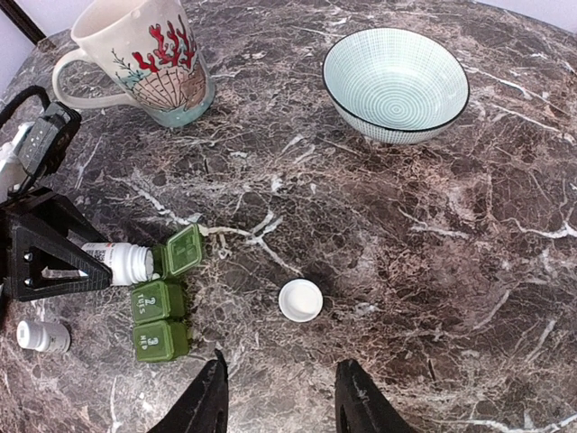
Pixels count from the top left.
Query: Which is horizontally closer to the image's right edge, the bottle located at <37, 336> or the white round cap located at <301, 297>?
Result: the white round cap
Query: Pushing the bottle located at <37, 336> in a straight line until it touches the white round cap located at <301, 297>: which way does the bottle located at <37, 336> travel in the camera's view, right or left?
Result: right
